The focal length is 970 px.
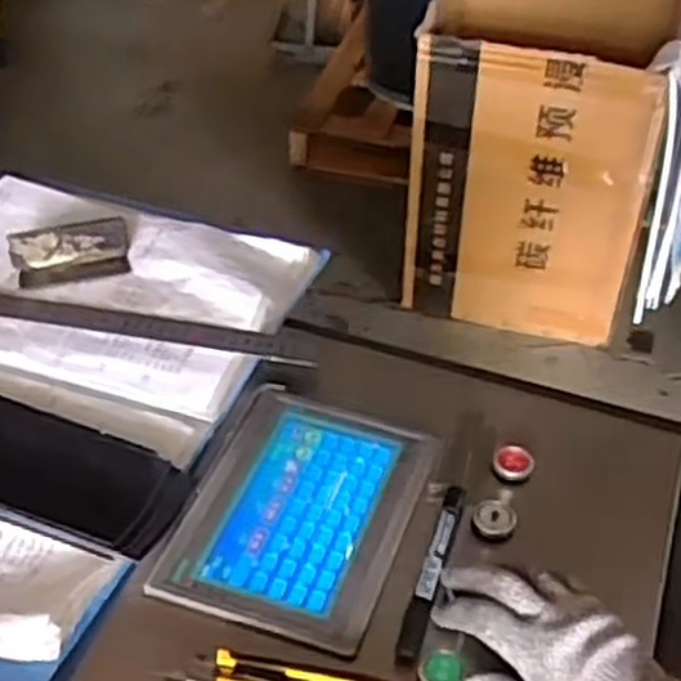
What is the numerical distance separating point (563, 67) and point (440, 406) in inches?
41.47

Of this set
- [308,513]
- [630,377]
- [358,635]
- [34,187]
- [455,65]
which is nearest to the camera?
[358,635]

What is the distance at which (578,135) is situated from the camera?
1.71 meters

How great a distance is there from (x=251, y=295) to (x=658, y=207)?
1.19 metres

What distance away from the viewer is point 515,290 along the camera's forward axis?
1.92m

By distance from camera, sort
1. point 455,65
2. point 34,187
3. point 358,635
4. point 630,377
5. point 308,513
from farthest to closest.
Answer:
point 630,377, point 455,65, point 34,187, point 308,513, point 358,635

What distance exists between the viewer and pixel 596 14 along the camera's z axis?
6.666 feet

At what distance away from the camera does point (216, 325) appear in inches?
31.00

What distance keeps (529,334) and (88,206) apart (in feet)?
4.00

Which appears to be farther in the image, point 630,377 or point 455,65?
point 630,377

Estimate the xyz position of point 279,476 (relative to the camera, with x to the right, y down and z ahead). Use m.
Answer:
(-0.043, 0.098, 0.692)

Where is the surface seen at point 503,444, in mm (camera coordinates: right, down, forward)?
(123, 78, 716)

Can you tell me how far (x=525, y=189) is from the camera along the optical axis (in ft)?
5.90

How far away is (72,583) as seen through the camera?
604 mm

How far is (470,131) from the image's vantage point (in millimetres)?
1752

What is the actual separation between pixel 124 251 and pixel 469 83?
1.00 meters

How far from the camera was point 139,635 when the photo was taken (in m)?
0.59

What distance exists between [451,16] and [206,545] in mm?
1491

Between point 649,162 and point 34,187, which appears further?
point 649,162

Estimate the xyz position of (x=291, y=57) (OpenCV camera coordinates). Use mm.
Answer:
(-133, -790, 2760)

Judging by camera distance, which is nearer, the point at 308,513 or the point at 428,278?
the point at 308,513

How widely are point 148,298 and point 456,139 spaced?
107.6 centimetres

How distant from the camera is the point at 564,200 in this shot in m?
1.79
